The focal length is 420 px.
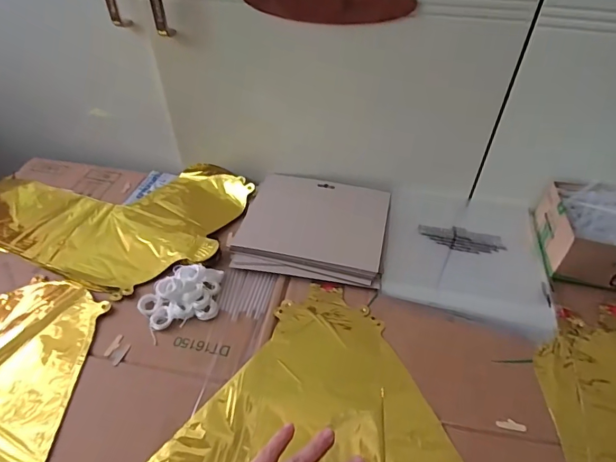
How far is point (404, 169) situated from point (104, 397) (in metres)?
0.553

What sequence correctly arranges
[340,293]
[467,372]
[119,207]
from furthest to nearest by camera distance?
[119,207] > [340,293] > [467,372]

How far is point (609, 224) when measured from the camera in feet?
1.719

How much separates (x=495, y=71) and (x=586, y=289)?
0.347 metres

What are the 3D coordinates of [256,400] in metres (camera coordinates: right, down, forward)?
(-0.052, 0.171, 0.426)

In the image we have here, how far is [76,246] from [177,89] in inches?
10.11

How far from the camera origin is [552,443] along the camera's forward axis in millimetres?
398

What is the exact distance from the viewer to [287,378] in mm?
442

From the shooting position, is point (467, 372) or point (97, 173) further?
point (97, 173)

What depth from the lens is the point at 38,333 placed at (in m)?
0.475

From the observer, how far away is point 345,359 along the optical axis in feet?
1.491

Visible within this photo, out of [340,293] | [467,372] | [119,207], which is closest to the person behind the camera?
[467,372]

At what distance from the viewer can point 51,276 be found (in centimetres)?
54.4

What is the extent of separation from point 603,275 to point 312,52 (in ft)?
1.645

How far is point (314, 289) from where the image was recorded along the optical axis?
0.529 meters

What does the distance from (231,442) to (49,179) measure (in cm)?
52.5

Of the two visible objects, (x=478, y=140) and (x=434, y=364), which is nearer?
(x=434, y=364)

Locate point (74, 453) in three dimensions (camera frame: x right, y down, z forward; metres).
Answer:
(-0.215, 0.205, 0.392)

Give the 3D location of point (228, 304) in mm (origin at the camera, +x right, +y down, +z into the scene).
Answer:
(-95, 89, 510)

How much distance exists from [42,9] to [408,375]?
1.148 metres

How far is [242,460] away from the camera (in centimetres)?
38.8

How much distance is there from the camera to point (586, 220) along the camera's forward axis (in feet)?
1.758

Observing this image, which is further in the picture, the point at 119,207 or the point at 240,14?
the point at 119,207
